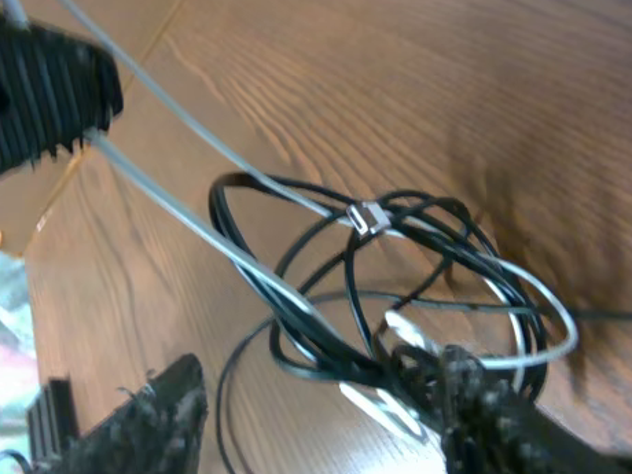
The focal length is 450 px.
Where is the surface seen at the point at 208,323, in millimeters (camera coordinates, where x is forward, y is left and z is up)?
(411, 100, -80)

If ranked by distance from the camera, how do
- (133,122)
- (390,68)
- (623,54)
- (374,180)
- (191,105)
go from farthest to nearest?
1. (133,122)
2. (191,105)
3. (390,68)
4. (374,180)
5. (623,54)

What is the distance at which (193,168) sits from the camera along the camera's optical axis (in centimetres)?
51.1

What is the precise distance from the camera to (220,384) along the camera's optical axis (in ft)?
1.232

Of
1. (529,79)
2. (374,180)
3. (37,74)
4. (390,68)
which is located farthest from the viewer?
(390,68)

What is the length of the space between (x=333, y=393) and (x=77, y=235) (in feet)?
1.706

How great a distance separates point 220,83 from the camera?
0.535 metres

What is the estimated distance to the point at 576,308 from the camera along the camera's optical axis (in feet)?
0.765

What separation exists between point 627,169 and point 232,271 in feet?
1.001

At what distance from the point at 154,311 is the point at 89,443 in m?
0.434

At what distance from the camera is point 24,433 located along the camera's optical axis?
3.472 ft

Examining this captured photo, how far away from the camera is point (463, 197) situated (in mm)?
292

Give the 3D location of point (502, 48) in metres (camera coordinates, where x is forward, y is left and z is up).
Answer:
(0.309, -0.129, 0.131)

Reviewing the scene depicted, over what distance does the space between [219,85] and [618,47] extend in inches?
16.09

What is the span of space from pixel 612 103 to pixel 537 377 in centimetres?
15.9

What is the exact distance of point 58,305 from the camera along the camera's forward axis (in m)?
0.625

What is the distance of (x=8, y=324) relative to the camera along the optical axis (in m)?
0.868

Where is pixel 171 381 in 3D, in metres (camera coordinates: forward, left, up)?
(0.084, 0.027, -0.027)

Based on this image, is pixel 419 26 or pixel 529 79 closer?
pixel 529 79

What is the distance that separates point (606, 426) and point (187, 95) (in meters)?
0.551

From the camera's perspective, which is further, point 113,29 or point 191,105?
point 113,29

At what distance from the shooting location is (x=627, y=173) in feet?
0.780

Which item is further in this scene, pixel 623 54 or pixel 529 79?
pixel 529 79
